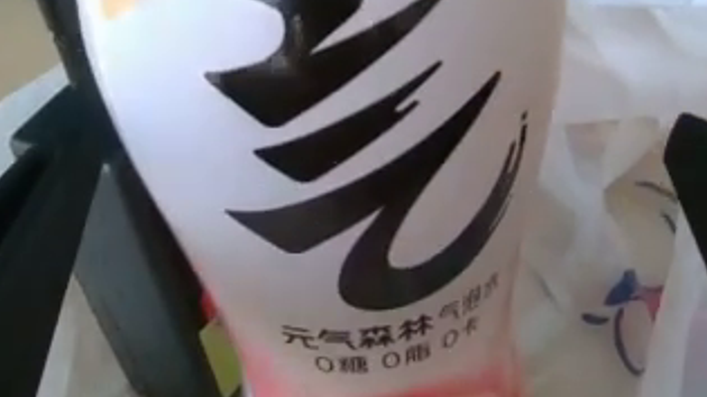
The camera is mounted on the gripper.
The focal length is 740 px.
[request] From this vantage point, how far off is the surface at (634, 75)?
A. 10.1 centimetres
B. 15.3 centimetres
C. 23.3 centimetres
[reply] C
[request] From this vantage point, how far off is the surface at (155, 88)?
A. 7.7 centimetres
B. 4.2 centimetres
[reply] A
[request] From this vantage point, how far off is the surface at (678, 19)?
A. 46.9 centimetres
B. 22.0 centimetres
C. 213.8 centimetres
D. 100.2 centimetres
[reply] B
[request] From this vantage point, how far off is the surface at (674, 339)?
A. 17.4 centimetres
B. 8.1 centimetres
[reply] A
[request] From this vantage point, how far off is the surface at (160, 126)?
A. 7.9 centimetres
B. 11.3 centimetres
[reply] A
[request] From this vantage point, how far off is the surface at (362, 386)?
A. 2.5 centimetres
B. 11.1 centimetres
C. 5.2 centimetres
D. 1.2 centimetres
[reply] B
